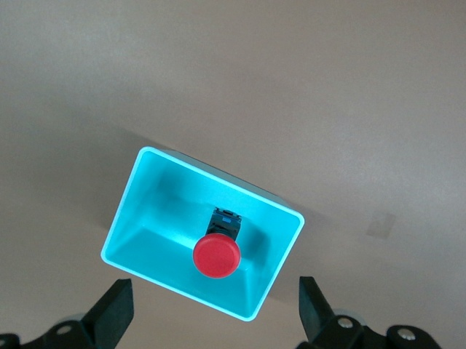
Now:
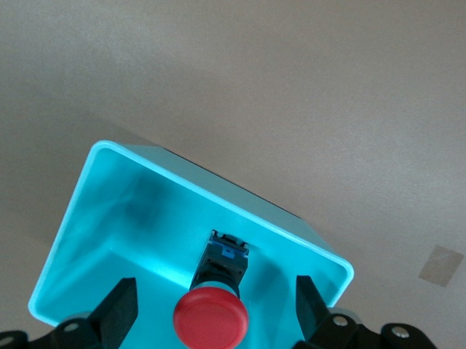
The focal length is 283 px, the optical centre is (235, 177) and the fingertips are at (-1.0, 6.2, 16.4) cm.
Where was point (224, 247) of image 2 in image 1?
[224, 217]
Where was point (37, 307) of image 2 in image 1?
[106, 256]
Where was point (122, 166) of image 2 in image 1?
[154, 164]
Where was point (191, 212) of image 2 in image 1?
[200, 194]
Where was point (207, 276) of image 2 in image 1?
[213, 231]
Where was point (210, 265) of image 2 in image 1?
[214, 226]
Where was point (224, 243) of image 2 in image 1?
[224, 214]
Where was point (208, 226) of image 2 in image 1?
[212, 205]
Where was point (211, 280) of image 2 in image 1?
[216, 232]
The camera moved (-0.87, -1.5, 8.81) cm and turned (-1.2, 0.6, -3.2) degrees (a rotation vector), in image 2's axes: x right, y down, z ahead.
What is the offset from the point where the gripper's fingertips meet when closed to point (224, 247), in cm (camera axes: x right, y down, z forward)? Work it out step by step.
Match in image 1: (224, 217)
Lens distortion: small
Without the rotation = (224, 217) rotated by (1.2, -0.6, 3.2) degrees = (219, 210)
Parallax in y = 210 - 247 = -37 px
Pixels from centre = 210 - 177 = 33 px
Depth = (focal length * move down - pixels from centre * move ahead) / parallax = (283 * (-1.5) - 33 * 8.81) / (-37) = (-424.5 - 290.73) / (-37) = -715.23 / (-37) = 19.3 cm
Right of the camera = (x - centre x) * depth / focal length = (224 - 235) * 19.3 / 283 = -0.8 cm
Down from the camera = (y - centre y) * depth / focal length = (247 - 177) * 19.3 / 283 = 4.8 cm
Offset = (right, down, depth) - fingertips = (-0.8, 4.8, 19.3) - (-1.0, 6.2, 16.4) = (0.2, -1.4, 2.9) cm
Between the fingers? no
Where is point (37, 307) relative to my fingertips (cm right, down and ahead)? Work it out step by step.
Match in image 1: (106, 256)
Lens distortion: small
Without the rotation = (106, 256) rotated by (1.2, -0.6, 3.2) degrees = (99, 243)
Parallax in y = 243 - 307 = -64 px
Pixels from centre = 243 - 177 = 66 px
Depth = (focal length * move down - pixels from centre * move ahead) / parallax = (283 * (-1.5) - 66 * 8.81) / (-64) = (-424.5 - 581.46) / (-64) = -1005.96 / (-64) = 15.7 cm
Right of the camera = (x - centre x) * depth / focal length = (37 - 235) * 15.7 / 283 = -11.0 cm
Down from the camera = (y - centre y) * depth / focal length = (307 - 177) * 15.7 / 283 = 7.2 cm
Offset = (right, down, depth) - fingertips = (-11.0, 7.2, 15.7) - (-1.0, 6.2, 16.4) = (-10.0, 1.0, -0.7) cm
Between the fingers? no
